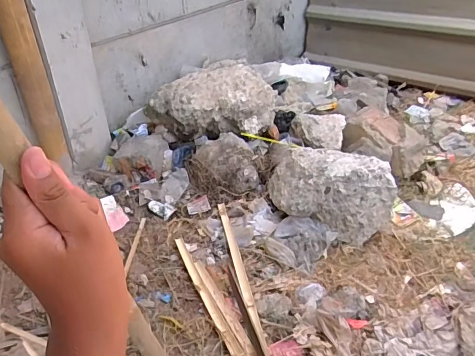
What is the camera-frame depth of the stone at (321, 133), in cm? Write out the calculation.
Edges: (290, 128), (342, 133)
Physical size across the line of sight: about 19.1 cm
Size in pixels = sqrt((342 - 290)^2 + (133 - 128)^2) = 52 px
Focal length: about 410 px
Depth = focal length * physical size / size in pixels = 410 * 19.1 / 52 = 150.6 cm
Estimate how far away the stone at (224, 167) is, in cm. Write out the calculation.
Edges: (188, 172), (257, 172)
Physical size across the line of sight: about 24.0 cm
Size in pixels = 257 - 188 = 69 px
Depth = focal length * physical size / size in pixels = 410 * 24.0 / 69 = 142.6 cm
